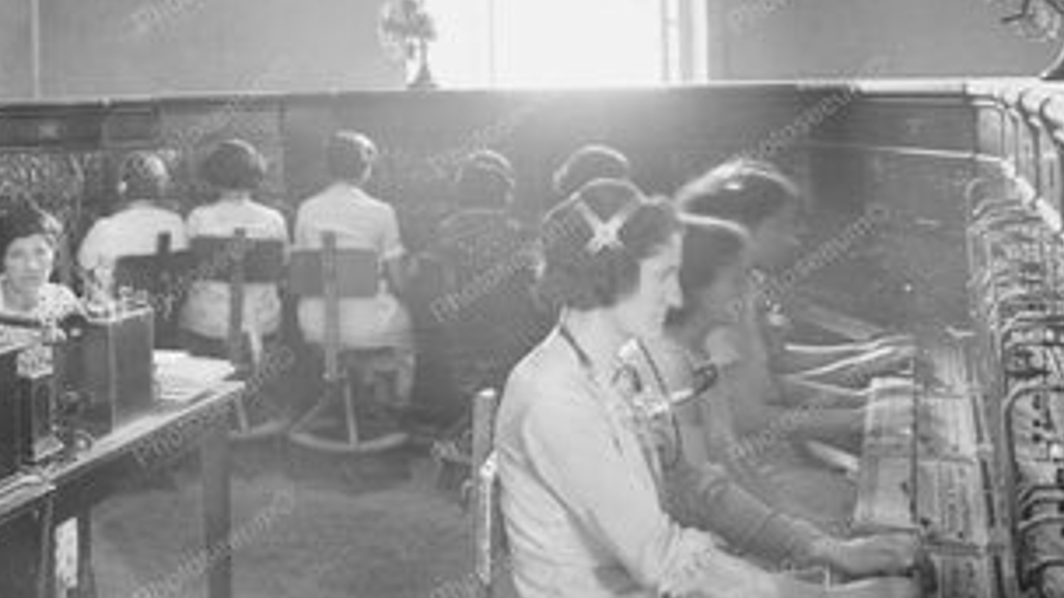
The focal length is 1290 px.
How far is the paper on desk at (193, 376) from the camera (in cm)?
376.4
